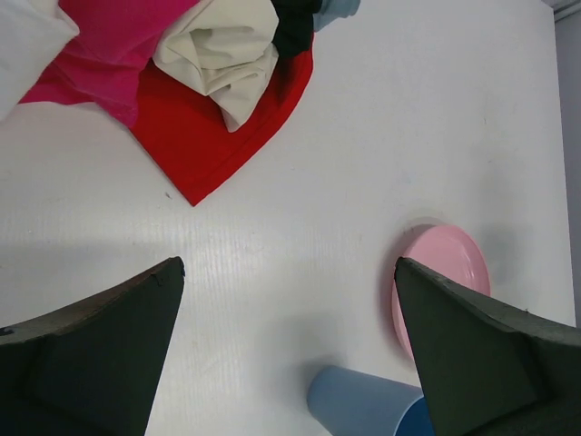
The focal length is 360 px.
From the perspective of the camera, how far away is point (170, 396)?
304mm

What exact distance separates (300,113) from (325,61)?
0.08 meters

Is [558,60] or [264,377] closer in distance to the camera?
[264,377]

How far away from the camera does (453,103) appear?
546 millimetres

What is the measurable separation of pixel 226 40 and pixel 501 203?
552 mm

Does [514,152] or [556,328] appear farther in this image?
[514,152]

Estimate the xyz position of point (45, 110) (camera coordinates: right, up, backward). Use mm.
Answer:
(-187, 86, -267)

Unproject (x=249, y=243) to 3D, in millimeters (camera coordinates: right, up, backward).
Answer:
(-43, -20, -351)

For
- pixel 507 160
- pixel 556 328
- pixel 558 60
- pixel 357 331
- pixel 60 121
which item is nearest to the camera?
pixel 556 328

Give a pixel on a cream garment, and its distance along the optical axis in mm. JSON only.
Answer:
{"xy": [222, 50], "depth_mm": 248}

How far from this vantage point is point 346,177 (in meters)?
0.42

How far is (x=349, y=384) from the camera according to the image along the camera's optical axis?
13.39 inches

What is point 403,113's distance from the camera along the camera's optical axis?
0.48 meters

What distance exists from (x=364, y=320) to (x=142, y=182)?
0.947 ft

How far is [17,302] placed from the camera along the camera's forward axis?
0.25 m

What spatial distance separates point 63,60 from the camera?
0.22 metres

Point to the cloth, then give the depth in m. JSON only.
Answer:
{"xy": [209, 136], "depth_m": 0.323}

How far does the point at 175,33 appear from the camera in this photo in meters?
0.20

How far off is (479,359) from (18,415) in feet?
0.31
